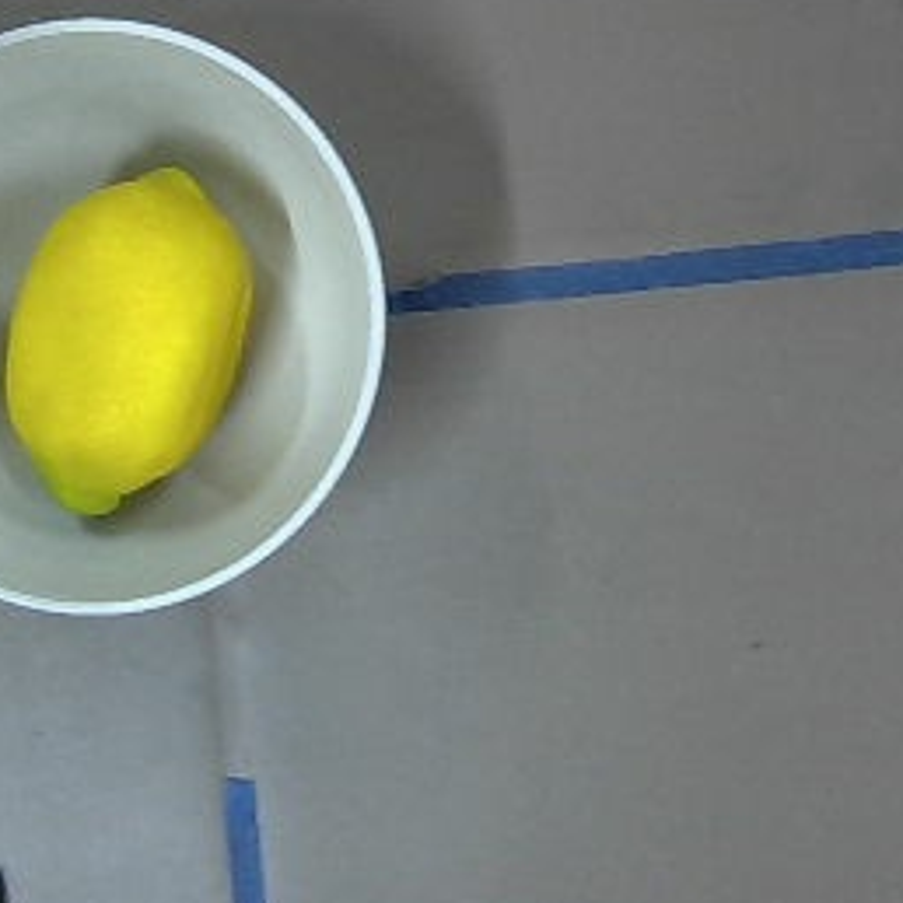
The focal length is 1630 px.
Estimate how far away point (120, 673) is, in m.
0.487
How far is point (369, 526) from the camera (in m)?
0.478
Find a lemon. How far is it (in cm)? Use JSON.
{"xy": [131, 320], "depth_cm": 42.1}
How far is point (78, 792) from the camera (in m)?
0.488
